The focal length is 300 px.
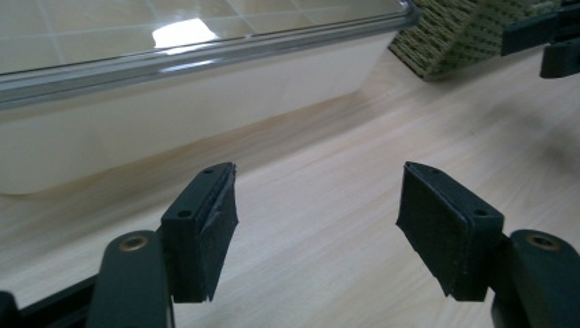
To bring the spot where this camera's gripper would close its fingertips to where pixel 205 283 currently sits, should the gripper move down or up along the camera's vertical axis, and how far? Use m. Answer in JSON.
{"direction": "down", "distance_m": 0.022}

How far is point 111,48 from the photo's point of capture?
171 millimetres

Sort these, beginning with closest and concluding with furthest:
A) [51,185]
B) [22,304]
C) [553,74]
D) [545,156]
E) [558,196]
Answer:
[22,304]
[51,185]
[553,74]
[558,196]
[545,156]

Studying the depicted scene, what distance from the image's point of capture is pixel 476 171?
0.874 feet

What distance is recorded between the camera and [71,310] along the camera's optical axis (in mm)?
60

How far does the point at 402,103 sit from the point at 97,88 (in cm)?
26.1

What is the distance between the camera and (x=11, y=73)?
10.3 cm

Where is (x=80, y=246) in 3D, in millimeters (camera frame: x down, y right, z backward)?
(41, -105, -147)

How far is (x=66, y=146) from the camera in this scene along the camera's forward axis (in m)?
0.139

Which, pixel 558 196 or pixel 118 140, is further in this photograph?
pixel 558 196

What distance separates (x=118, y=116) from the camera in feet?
0.464

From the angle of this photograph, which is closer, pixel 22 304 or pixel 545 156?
pixel 22 304

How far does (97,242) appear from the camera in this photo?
150mm

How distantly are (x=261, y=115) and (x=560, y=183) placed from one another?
0.301 meters

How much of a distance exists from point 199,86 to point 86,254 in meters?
0.101

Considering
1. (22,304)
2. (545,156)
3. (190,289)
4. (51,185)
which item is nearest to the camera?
(190,289)

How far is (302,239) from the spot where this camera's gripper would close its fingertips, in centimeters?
7.9

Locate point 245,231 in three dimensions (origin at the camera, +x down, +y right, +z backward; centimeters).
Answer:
(4.0, -2.7, -17.5)

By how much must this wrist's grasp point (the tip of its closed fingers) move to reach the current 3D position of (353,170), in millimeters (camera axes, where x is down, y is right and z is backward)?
(-3, 38, -112)

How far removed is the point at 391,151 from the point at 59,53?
232 millimetres

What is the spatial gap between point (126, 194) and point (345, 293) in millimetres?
137

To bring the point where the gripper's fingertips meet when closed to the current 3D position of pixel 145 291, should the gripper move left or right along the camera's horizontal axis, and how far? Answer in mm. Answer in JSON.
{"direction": "left", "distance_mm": 37}

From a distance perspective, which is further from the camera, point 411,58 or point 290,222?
point 411,58

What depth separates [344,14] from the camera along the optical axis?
26.9cm

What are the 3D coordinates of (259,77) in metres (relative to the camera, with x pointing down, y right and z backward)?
(-0.052, -0.019, -0.176)

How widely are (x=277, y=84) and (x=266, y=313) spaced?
0.444 feet

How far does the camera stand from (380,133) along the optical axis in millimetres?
258
